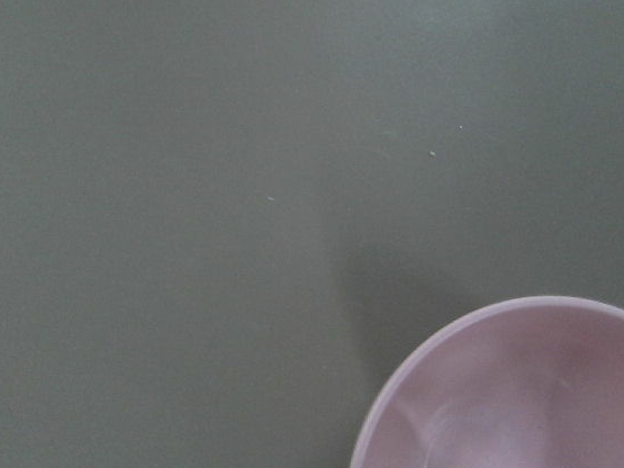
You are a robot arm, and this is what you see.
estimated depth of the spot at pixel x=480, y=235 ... 22.6 cm.
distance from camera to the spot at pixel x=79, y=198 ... 21.3 cm.
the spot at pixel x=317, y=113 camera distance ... 23.0 cm.
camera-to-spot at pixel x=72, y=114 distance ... 21.9 cm.
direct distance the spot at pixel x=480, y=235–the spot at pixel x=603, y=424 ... 8.6 cm.
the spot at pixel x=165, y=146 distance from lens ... 22.0 cm.
